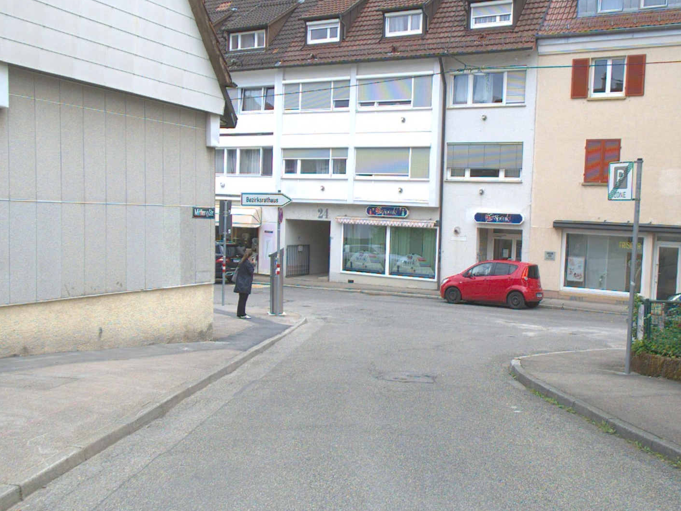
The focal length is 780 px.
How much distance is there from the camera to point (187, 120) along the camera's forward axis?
13.0 meters

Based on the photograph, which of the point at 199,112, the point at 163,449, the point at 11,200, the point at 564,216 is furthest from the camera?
the point at 564,216

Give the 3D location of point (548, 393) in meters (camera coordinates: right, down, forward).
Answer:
(2.75, 1.74, 10.25)

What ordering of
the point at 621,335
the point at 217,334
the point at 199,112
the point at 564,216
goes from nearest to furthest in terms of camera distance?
the point at 199,112, the point at 217,334, the point at 621,335, the point at 564,216

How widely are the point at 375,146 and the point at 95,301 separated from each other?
22.8 metres

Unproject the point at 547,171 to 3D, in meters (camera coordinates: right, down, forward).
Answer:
(7.84, -3.04, 29.31)

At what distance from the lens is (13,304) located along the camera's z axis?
9.94 meters

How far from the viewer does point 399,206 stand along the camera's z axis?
3253 centimetres

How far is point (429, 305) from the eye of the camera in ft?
88.4

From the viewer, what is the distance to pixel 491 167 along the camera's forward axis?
30.6m

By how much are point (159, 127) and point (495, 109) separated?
20.4 meters

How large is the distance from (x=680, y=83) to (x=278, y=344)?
61.2ft

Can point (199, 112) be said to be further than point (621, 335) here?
No

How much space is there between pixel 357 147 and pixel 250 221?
6445 mm

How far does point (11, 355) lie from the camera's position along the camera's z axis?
1004 centimetres

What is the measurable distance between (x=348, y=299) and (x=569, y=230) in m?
8.66

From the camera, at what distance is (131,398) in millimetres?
8137

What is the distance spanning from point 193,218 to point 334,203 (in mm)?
21393

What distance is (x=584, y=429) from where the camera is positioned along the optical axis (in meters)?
8.03

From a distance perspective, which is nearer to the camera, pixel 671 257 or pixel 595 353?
pixel 595 353

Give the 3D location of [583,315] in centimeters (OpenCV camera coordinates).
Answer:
(787, 185, 2504)

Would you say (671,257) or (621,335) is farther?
(671,257)

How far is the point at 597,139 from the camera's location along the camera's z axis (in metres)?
28.2
